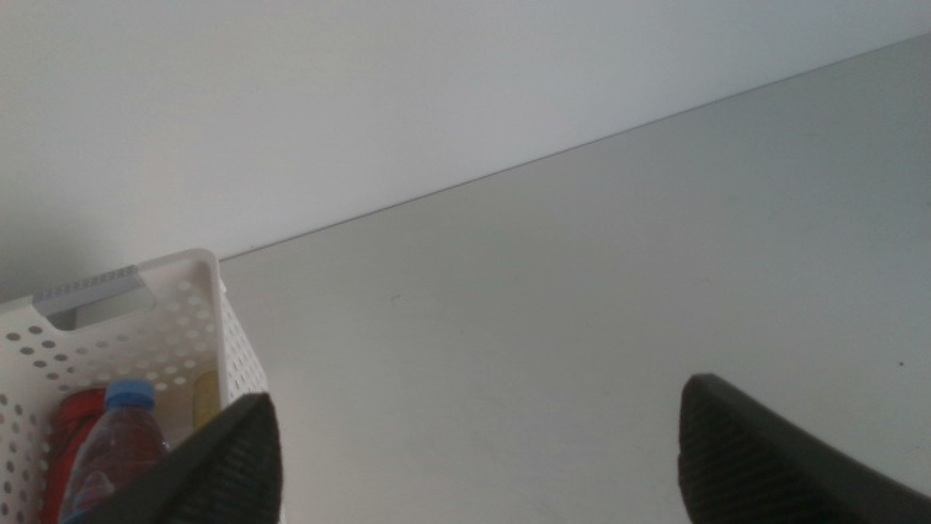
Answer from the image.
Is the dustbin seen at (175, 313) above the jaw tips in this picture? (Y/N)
Y.
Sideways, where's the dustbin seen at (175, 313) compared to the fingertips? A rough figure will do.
Probably 0.22m left.
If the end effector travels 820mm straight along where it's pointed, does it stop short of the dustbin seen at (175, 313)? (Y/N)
N
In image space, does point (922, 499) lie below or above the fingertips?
In the camera image, point (922, 499) is below the fingertips.
